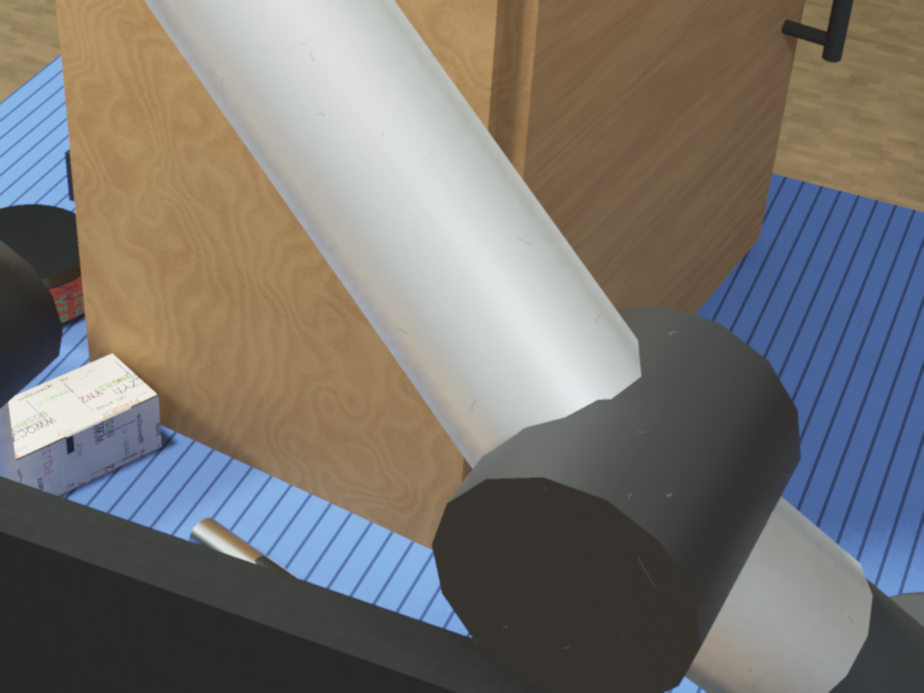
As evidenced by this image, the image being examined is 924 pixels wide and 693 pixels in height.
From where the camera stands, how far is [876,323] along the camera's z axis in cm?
106.9

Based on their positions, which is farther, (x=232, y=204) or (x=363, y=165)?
(x=232, y=204)

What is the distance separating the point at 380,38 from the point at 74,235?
62.5cm

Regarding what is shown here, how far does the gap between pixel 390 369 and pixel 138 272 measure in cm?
14.9

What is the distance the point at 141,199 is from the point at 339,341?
12.1cm

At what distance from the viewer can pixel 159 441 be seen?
0.945m

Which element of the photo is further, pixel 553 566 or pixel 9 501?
pixel 9 501

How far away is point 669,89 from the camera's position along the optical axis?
0.877 m

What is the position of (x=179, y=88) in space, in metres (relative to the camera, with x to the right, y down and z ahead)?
(-0.128, -0.117, 0.822)

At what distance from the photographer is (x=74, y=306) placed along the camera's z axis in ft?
3.342

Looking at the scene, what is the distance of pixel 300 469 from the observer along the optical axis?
921 mm

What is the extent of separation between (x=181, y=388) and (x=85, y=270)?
7.8 centimetres

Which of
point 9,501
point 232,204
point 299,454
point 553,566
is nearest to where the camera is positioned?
point 553,566

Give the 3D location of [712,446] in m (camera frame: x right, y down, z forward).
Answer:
(0.059, 0.023, 0.426)

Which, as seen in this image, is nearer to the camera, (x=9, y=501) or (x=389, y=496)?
(x=9, y=501)

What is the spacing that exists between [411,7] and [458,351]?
0.328m

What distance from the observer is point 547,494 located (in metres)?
0.408

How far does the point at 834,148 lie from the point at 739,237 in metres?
1.762

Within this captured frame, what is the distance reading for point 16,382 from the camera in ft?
2.298

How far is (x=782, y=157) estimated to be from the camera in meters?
2.755

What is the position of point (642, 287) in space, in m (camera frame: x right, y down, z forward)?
(0.095, -0.031, 0.953)

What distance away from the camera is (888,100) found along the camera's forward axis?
9.544 feet

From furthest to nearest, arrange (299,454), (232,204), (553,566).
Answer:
(299,454)
(232,204)
(553,566)
